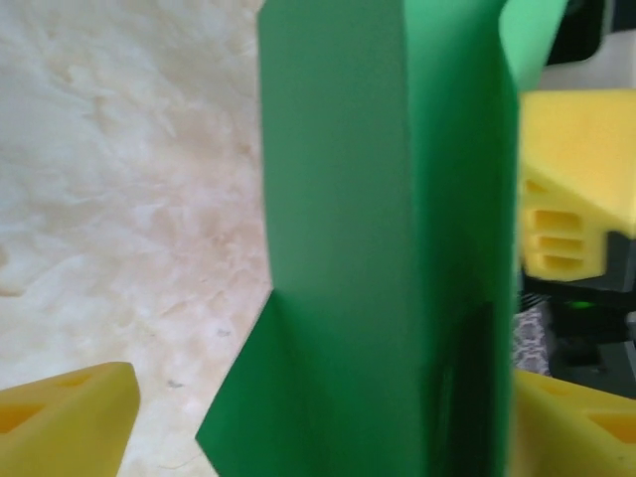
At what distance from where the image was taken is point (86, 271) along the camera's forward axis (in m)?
0.199

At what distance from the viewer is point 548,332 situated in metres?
0.225

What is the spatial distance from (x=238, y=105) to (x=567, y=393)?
31.1cm

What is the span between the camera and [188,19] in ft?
0.926

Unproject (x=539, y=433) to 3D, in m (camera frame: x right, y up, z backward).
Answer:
(0.044, -0.037, -0.075)

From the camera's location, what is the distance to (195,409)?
25.6cm

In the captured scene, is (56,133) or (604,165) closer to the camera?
(604,165)

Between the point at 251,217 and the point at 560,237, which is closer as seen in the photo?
the point at 560,237

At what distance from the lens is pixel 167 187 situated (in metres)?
0.252

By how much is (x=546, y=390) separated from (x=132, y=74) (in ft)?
0.843

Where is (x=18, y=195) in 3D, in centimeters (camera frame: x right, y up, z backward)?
(-13.2, 2.1, -17.4)

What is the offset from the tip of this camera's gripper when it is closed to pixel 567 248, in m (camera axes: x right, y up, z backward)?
(0.069, 0.032, -0.011)

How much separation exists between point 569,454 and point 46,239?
209mm

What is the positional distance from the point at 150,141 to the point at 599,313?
272 mm

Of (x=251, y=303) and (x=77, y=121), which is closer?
(x=77, y=121)

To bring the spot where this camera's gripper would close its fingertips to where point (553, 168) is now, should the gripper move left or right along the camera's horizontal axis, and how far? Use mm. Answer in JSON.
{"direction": "right", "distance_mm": 48}

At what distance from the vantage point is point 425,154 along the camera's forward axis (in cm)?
7.4

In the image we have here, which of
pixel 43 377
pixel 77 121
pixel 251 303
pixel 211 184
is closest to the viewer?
pixel 43 377

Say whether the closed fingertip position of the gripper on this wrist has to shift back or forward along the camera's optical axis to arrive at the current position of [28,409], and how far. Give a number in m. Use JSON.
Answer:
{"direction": "back", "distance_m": 0.025}

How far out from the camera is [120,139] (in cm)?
22.3

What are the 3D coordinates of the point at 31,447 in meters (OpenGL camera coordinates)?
(-0.044, -0.032, -0.061)

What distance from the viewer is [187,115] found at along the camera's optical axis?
273 millimetres

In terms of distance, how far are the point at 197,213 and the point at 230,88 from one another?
0.116 meters

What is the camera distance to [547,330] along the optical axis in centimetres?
22.5

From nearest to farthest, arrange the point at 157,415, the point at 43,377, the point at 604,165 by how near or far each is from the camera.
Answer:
1. the point at 604,165
2. the point at 43,377
3. the point at 157,415

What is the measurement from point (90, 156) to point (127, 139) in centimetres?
2.7

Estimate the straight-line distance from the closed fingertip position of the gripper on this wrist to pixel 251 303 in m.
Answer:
0.232
